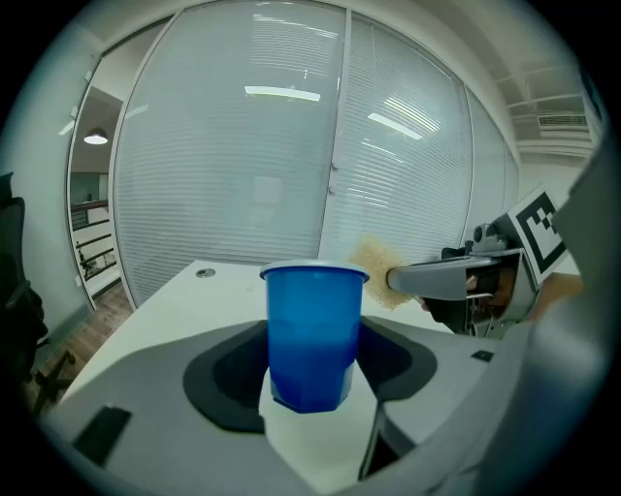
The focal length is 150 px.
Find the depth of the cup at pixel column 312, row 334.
approximately 7.9 cm
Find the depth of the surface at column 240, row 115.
approximately 40.1 cm
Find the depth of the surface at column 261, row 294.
approximately 37.3 cm
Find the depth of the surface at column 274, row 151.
approximately 46.5 cm
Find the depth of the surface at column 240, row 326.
approximately 8.6 cm
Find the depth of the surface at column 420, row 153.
approximately 54.3 cm
